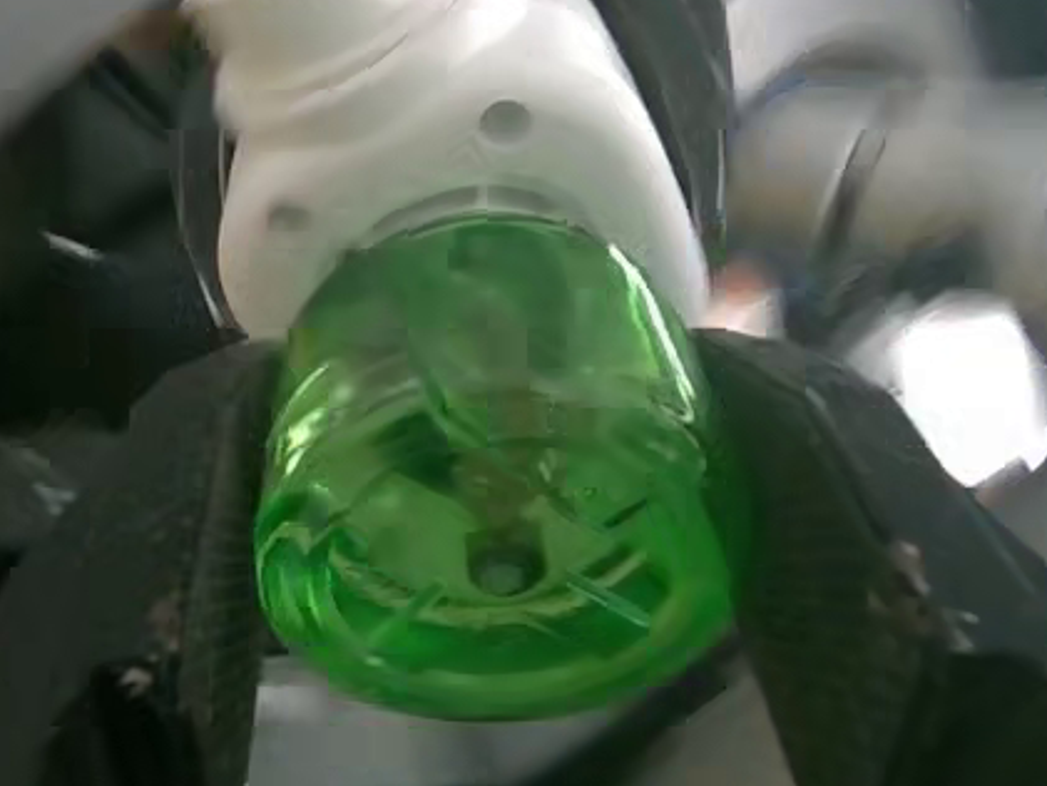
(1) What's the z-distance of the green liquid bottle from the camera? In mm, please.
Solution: 78mm
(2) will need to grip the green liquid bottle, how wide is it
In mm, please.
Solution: 36mm
